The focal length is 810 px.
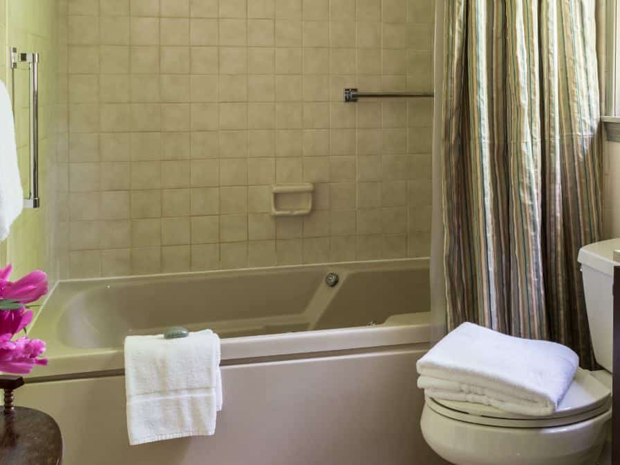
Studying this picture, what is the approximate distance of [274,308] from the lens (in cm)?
347

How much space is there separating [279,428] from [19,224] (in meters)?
1.03

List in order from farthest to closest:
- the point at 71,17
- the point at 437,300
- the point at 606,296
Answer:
the point at 71,17 > the point at 437,300 > the point at 606,296

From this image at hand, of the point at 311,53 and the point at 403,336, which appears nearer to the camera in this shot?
the point at 403,336

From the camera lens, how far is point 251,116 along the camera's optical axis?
3412mm

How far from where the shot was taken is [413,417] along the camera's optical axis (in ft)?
8.61

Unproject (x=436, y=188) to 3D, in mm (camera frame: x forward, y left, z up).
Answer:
(2539, -399, 139)

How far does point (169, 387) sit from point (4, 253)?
61cm

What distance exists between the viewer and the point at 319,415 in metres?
2.57

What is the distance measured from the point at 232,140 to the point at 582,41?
4.97 ft

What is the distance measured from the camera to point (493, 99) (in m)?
2.47

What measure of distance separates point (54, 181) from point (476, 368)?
6.50 feet

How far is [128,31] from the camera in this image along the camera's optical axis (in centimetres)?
327

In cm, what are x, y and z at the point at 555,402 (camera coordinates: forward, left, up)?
(188, -58, -40)

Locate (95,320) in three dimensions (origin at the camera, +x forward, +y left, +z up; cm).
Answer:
(315, 80, -33)

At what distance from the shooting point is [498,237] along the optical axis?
247 centimetres

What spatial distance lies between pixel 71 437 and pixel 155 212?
1164 millimetres

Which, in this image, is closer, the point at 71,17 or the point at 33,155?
the point at 33,155

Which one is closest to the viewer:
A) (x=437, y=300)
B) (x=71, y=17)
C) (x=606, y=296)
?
(x=606, y=296)

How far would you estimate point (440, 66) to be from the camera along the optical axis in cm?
250

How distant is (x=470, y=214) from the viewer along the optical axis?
253cm

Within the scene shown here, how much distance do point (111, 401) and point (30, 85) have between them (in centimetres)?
109

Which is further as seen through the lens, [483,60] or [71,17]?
[71,17]
